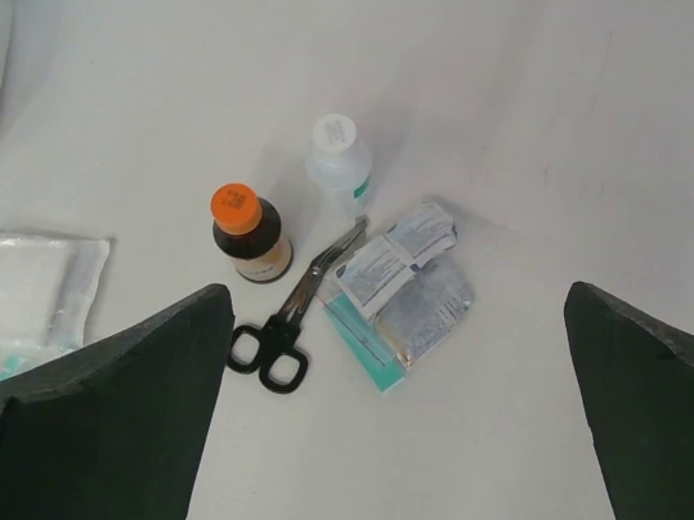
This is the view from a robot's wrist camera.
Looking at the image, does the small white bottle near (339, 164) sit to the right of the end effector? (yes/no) no
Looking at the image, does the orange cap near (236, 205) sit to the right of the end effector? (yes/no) no
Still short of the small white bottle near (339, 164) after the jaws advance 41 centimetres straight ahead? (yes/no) no
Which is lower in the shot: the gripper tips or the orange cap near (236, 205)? the gripper tips
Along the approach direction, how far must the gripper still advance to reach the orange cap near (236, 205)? 5.6 inches
